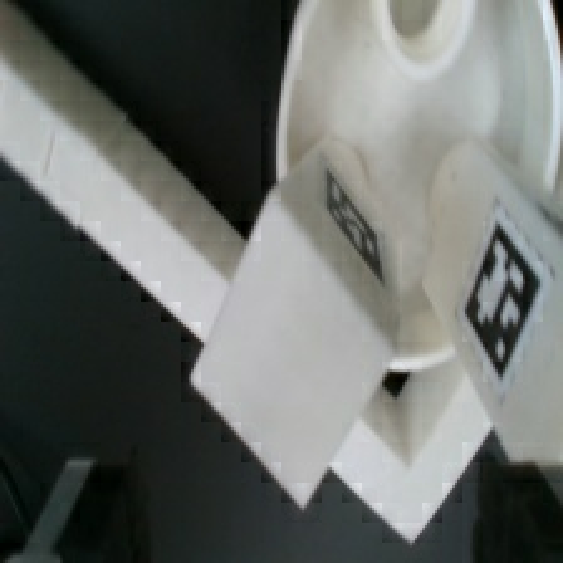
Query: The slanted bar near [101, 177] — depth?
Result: 151 mm
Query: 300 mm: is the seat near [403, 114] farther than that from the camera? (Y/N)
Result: N
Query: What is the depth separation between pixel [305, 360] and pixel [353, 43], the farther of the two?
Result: 65 mm
